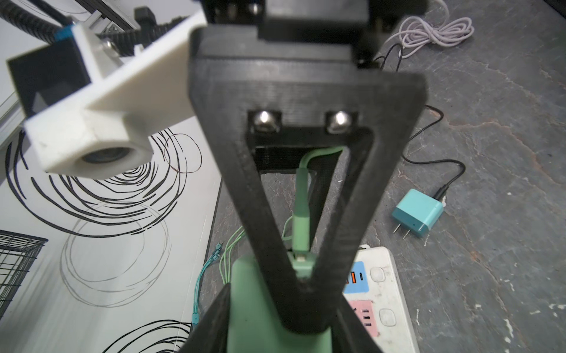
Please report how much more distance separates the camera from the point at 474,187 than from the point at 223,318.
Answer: 0.170 m
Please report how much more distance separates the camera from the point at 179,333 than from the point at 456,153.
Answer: 0.202 m
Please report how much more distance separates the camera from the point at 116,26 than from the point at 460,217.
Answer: 0.271 m
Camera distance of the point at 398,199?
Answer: 0.293 m
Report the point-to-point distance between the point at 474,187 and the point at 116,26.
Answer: 0.814 m
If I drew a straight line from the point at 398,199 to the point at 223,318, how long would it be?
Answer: 0.294 m
